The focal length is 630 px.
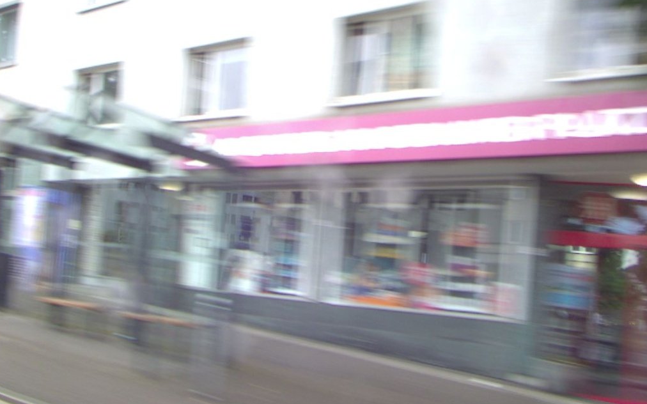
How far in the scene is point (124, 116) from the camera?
12.9m

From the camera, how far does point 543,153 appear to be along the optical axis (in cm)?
845

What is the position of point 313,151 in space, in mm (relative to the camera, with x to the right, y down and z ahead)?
(-177, -773, 10269)

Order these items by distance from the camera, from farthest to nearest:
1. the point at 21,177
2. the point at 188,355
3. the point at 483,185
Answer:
the point at 21,177, the point at 483,185, the point at 188,355

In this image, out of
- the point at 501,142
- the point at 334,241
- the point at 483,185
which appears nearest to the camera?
the point at 501,142

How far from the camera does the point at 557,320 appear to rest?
9.66 meters

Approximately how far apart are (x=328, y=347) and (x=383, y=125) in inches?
134

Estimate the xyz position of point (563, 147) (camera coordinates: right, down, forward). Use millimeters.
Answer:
(3014, -635, 8333)

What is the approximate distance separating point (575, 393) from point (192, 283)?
7.14 meters

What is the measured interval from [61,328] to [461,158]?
19.6 feet

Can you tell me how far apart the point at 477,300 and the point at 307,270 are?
302cm

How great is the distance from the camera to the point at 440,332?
972cm

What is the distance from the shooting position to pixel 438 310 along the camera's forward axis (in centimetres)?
978

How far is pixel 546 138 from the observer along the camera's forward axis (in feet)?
27.7

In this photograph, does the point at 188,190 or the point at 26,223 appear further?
the point at 188,190

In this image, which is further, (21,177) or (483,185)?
(21,177)

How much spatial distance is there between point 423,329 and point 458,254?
127 centimetres

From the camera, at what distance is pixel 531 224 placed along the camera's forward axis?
9296mm

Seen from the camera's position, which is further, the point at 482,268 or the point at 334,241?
the point at 334,241

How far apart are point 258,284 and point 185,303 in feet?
5.82

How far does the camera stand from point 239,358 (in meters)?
7.89

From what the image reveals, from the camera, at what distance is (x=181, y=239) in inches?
498

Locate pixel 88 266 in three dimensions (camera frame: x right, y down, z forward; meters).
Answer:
(-5.34, 1.39, 13.90)
